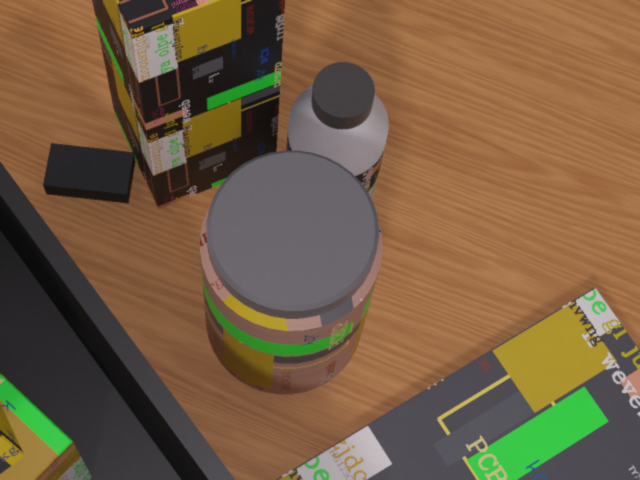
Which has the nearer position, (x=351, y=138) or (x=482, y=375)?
(x=351, y=138)

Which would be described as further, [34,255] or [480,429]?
[480,429]

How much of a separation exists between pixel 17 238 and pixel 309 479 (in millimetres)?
190

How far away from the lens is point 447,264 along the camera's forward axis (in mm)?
740

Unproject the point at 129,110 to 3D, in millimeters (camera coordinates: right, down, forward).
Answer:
(-97, -66, 684)

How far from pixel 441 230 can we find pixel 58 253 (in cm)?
23.5

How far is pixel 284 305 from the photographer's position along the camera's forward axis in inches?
22.92

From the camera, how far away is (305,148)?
66.6 cm

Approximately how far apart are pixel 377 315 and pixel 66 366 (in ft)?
0.550

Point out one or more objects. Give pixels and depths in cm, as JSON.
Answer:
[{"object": "block", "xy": [89, 173], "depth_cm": 73.4}]

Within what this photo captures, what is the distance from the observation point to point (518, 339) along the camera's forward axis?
71.1 cm

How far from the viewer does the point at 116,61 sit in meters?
0.653

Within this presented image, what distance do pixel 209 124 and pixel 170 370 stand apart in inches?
5.28

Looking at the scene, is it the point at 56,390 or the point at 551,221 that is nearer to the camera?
the point at 56,390

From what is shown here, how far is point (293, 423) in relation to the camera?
703 mm

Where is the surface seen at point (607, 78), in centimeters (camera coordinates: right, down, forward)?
(16.9, -9.5, 78.8)

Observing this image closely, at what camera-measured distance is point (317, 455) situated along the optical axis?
68.4 cm

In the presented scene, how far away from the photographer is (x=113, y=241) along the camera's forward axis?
2.409ft
